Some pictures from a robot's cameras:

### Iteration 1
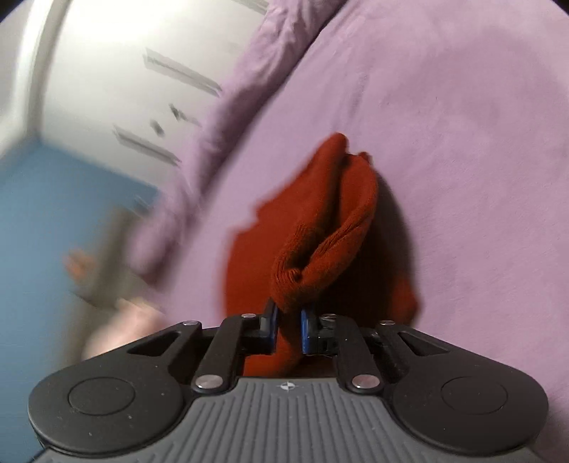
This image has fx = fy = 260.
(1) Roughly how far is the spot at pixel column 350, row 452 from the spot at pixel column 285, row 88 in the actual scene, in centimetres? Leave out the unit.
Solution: 73
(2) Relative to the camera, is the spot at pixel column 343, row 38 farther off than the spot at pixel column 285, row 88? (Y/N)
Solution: N
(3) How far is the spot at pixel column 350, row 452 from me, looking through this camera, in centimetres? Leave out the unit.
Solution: 4
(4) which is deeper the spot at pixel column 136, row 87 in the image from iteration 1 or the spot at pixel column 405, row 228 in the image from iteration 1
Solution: spot at pixel column 136, row 87 in the image from iteration 1

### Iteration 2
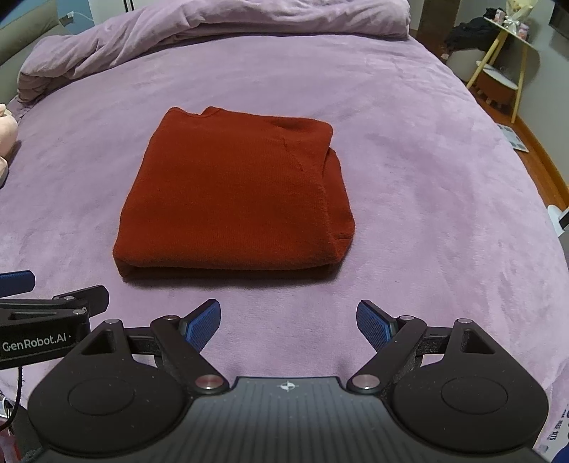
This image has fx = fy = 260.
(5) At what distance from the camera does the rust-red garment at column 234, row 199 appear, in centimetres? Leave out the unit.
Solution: 24
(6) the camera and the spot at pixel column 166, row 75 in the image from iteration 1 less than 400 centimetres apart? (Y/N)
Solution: Y
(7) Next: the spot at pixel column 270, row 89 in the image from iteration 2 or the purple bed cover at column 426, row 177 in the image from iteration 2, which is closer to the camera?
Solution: purple bed cover at column 426, row 177 in the image from iteration 2
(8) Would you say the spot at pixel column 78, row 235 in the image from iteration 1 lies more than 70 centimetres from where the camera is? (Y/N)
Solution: Y
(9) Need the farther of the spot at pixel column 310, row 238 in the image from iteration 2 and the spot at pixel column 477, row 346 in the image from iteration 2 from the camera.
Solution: spot at pixel column 310, row 238 in the image from iteration 2
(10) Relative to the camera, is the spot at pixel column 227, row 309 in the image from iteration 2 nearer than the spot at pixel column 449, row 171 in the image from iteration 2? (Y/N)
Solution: Y
